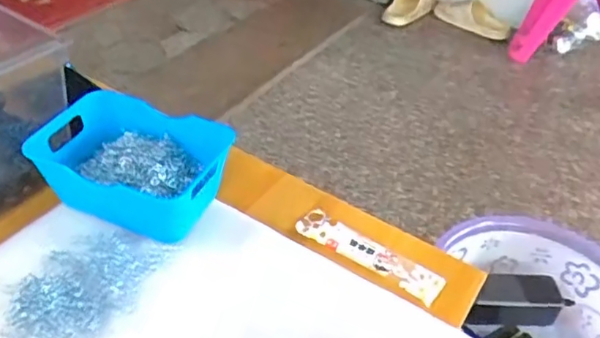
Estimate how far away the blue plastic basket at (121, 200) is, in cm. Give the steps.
Endpoints: (32, 135), (216, 196)
Physical size ≈ 16.9 cm
Size in the image = √((216 − 32)² + (196 − 135)²) = 194 px
Focal length ≈ 570 px
Distance from the camera = focal length × physical size ÷ size in the image = 570 × 16.9 ÷ 194 = 49.7 cm
